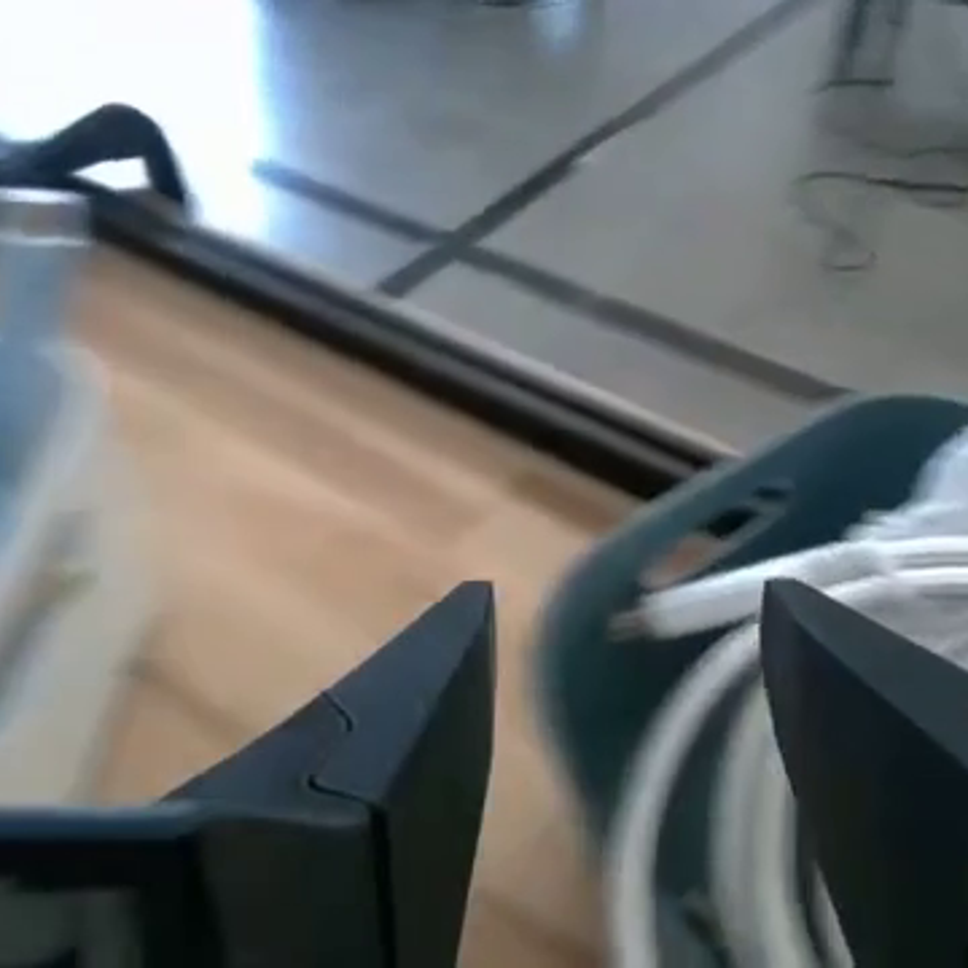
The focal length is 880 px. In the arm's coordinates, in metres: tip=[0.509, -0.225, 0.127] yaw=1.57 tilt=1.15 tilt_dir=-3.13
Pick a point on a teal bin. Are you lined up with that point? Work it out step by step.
Teal bin: pixel (834, 471)
Where the gripper would land if it went straight down: (627, 882)
Gap right in the picture ≈ 0.060 m
Gap up in the picture ≈ 0.105 m
Picture right, in the arm's axes = (cos(yaw), sin(yaw)) = (cos(1.57), sin(1.57)) = (0.001, 1.000)
Picture up, in the arm's axes = (-sin(yaw), cos(yaw)) = (-1.000, 0.001)
Move = gap right · picture right + gap up · picture up = 0.060 · (0.001, 1.000) + 0.105 · (-1.000, 0.001) = (-0.105, 0.060) m
Goal = tip + move = (0.509, -0.225) + (-0.105, 0.060) = (0.404, -0.165) m
Distance to move = √((-0.105)² + 0.060²) = 0.121 m
Lined up (within 0.02 m)? 0.121 ≥ 0.02, so no
